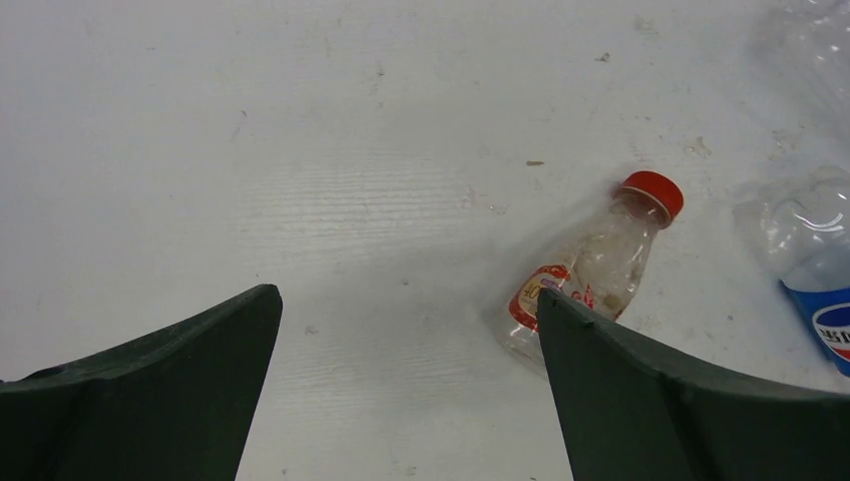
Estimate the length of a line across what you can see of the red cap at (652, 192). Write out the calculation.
Actual span ≈ 3.8 cm
Endpoints: (629, 176), (679, 211)
Apparent span = √((679 − 629)² + (211 − 176)²) = 61 px
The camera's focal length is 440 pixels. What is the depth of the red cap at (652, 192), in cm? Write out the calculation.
Depth = focal length × actual span / apparent span = 440 × 3.8 / 61 = 27.4 cm
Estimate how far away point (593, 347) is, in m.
0.100
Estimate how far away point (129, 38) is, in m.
0.285
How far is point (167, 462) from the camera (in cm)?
8.6
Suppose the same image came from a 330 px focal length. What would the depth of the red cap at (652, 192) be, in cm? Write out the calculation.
Depth = focal length × actual span / apparent span = 330 × 3.8 / 61 = 20.6 cm
